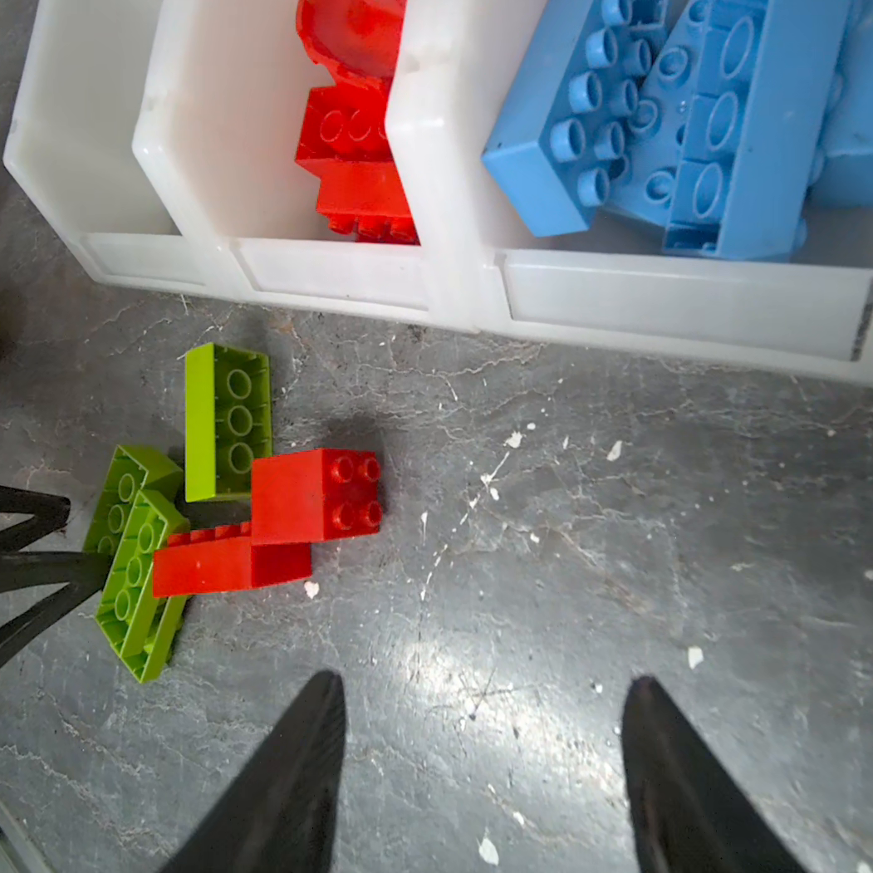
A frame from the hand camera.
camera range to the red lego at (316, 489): 0.20 m
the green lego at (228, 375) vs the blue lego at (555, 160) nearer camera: The blue lego
